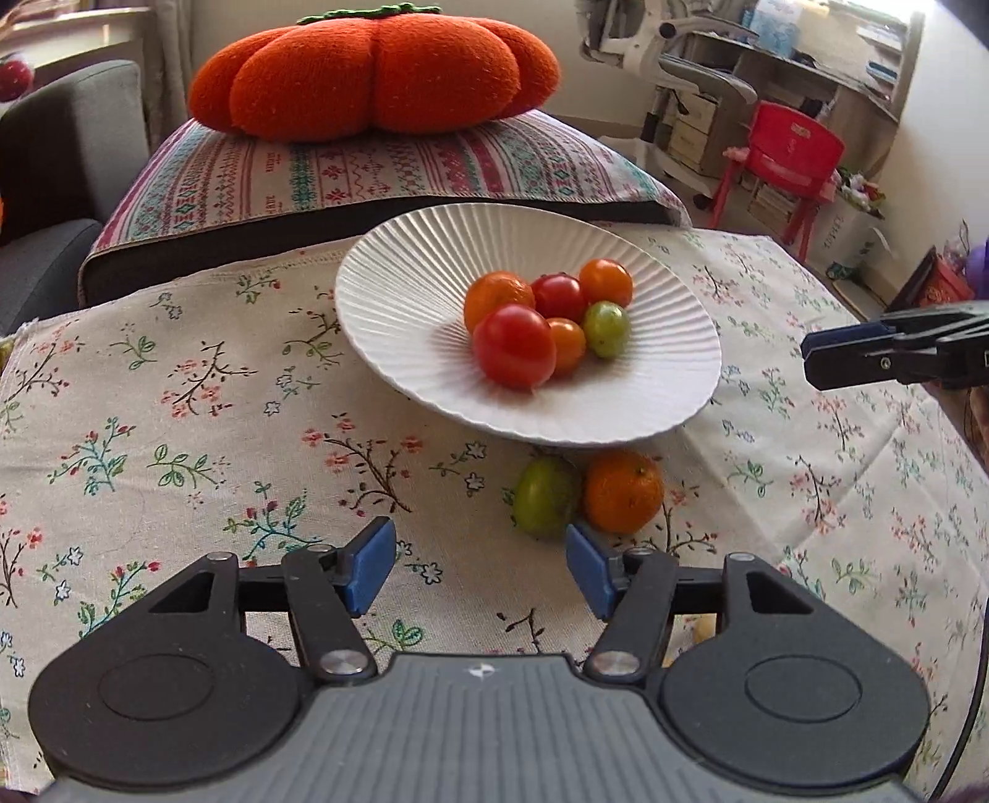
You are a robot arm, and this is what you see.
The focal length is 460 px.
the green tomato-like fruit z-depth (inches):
7.1
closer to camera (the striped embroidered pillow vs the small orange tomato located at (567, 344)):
small orange tomato
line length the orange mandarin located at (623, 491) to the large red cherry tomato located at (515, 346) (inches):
3.0
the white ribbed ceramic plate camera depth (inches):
9.7
